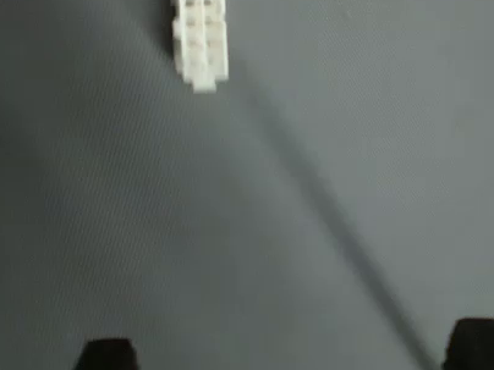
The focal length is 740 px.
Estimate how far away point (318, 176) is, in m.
0.20
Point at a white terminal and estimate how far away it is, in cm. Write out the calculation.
Pixel: (197, 20)
Opposite edges: (172, 21), (225, 18)
Size in pixels = √((225 - 172)² + (21 - 18)²) = 53 px
True size ≈ 1.2 cm
Depth = focal length × true size / size in pixels = 740 × 1.2 / 53 = 16.8 cm
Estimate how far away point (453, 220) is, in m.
0.21
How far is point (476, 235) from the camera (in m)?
0.21
